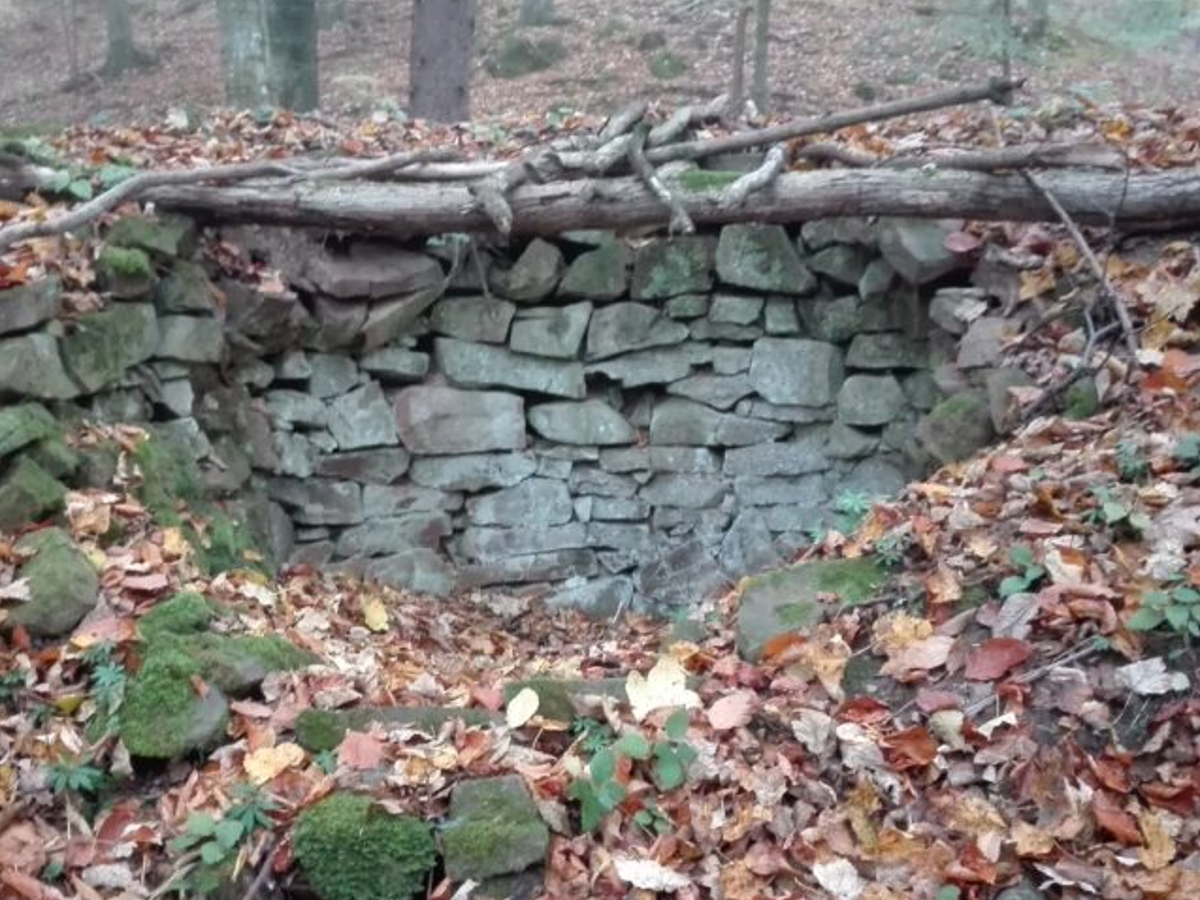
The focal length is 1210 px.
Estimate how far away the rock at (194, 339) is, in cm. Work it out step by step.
Edges: (157, 339), (225, 339)
Actual span ≈ 16.9 cm
Apparent span = 225 - 157 = 68 px
Distance = focal length * actual span / apparent span = 1210 * 16.9 / 68 = 300.7 cm
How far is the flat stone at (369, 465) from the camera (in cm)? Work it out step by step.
Edges: (318, 465), (410, 465)
Actual span ≈ 26.4 cm
Apparent span = 410 - 318 = 92 px
Distance = focal length * actual span / apparent span = 1210 * 26.4 / 92 = 347.2 cm
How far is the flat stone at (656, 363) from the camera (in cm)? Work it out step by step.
Edges: (588, 375), (711, 356)
Actual span ≈ 36.8 cm
Apparent span = sqrt((711 - 588)^2 + (375 - 356)^2) = 124 px
Distance = focal length * actual span / apparent span = 1210 * 36.8 / 124 = 359.1 cm
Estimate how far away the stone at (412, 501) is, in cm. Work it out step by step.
Edges: (362, 502), (463, 500)
Actual span ≈ 29.0 cm
Apparent span = sqrt((463 - 362)^2 + (502 - 500)^2) = 101 px
Distance = focal length * actual span / apparent span = 1210 * 29.0 / 101 = 347.4 cm
